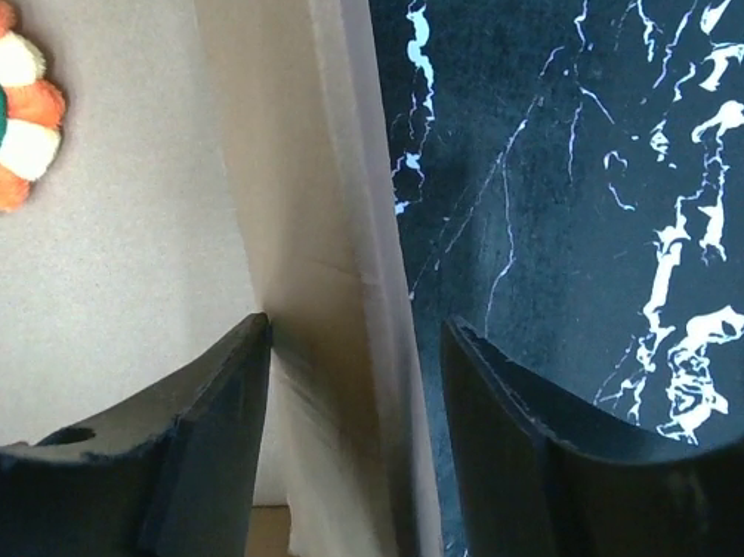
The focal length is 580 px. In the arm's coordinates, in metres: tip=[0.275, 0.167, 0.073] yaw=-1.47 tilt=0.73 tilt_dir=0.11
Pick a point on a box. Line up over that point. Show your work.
Box: pixel (215, 189)
Spot straight below the gripper: (354, 329)
Offset right in the image ≈ -0.049 m
Offset up in the image ≈ 0.034 m
Image right, in the arm's axes = (cos(yaw), sin(yaw)) = (cos(-1.47), sin(-1.47)) = (0.101, -0.995)
Image up, in the arm's axes = (-sin(yaw), cos(yaw)) = (0.995, 0.101)
Move = offset right * image right + offset up * image up = -0.049 * (0.101, -0.995) + 0.034 * (0.995, 0.101) = (0.029, 0.052) m
Target = tip + move = (0.275, 0.167) + (0.029, 0.052) = (0.304, 0.219) m
Length of the move = sqrt(0.029^2 + 0.052^2) = 0.060 m
Lined up before the move (within 0.02 m)? 0.060 >= 0.02, so no
